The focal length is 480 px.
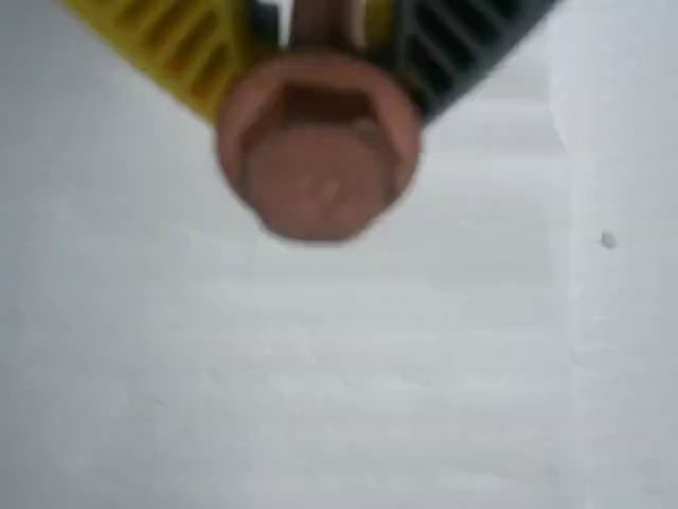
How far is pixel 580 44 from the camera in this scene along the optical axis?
249 mm

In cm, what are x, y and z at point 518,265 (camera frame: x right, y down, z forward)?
(10.4, 0.9, 26.4)

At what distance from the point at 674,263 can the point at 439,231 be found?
12.4cm

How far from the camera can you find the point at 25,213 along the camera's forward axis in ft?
0.935

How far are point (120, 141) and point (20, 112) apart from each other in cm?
6.0

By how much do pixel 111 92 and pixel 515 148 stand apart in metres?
0.225

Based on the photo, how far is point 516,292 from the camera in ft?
0.871

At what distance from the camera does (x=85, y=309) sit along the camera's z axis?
11.41 inches

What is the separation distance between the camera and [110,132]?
27.6 cm

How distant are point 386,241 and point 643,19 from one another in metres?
0.172

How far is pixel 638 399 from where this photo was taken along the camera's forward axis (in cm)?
26.5

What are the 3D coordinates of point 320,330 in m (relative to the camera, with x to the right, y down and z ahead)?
(-0.004, 0.048, 0.279)

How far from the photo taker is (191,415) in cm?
29.2

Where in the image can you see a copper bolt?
[319, 159]

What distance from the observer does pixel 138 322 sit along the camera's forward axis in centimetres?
28.9
